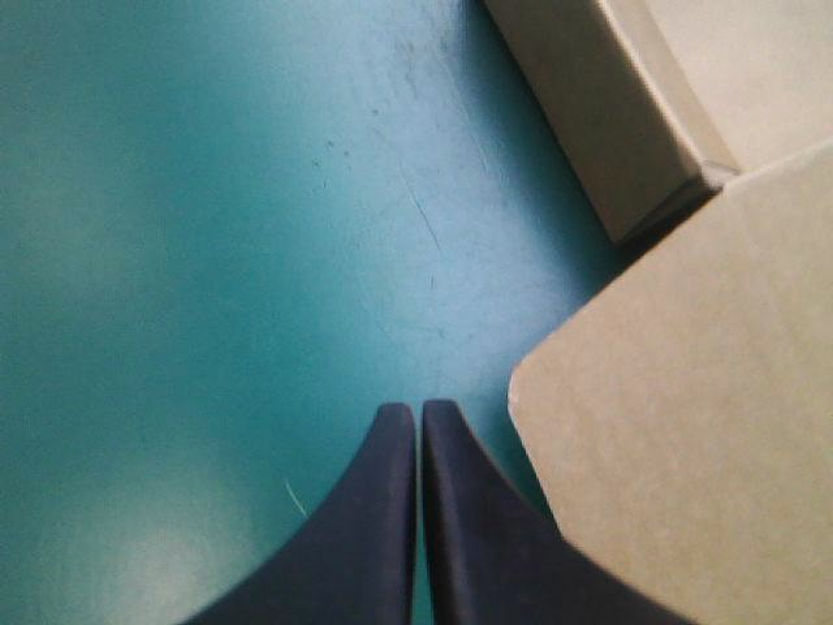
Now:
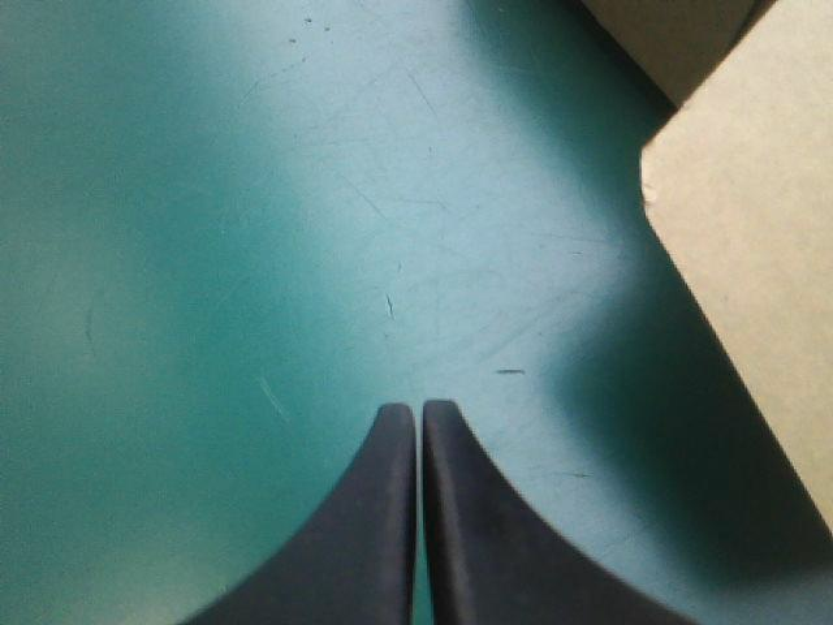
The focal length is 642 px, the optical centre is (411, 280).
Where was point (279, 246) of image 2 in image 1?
[303, 365]
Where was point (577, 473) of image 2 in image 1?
hidden
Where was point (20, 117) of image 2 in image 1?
[76, 228]
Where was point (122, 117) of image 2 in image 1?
[167, 233]
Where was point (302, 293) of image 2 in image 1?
[323, 409]
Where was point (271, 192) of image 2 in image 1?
[297, 313]
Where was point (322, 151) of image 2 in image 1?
[340, 276]
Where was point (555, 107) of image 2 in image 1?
[542, 245]
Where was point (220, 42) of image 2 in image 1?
[251, 161]
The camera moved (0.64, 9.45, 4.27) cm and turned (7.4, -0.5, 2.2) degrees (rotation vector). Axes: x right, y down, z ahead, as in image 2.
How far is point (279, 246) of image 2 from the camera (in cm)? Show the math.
Same point in image 1: (303, 365)
Lens distortion: small
With the camera's turn undone = (303, 365) rotated by (-7.4, 0.5, -2.2) degrees = (311, 455)
Parallax in y = 455 − 246 = 209 px
Pixels from centre = 455 − 280 = 175 px
Depth = (focal length × move down − pixels from centre × move ahead) ÷ parallax = (642 × 9.45 − 175 × 4.27) ÷ 209 = (6066.9 − 747.25) ÷ 209 = 5319.65 ÷ 209 = 25.5 cm
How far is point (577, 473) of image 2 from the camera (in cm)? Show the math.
Same point in image 1: hidden, so can't triangulate
Depth ≈ 21.5 cm
